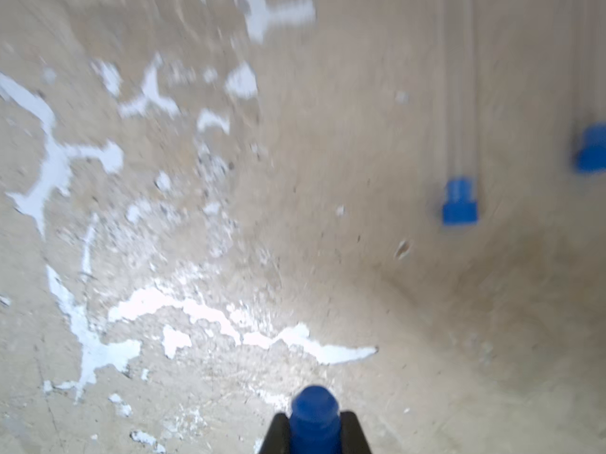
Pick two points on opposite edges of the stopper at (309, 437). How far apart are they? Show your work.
True size ≈ 1.3 cm
Edges: (290, 437), (340, 437)
Apparent size = 340 - 290 = 50 px
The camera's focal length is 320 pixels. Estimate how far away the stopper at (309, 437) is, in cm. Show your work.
Distance = focal length × true size / apparent size = 320 × 1.3 / 50 = 8.3 cm
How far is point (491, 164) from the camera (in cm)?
16.1
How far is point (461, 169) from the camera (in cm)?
16.1
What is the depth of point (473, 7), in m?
0.152
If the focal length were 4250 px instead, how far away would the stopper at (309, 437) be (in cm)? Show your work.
Distance = focal length × true size / apparent size = 4250 × 1.3 / 50 = 110.5 cm
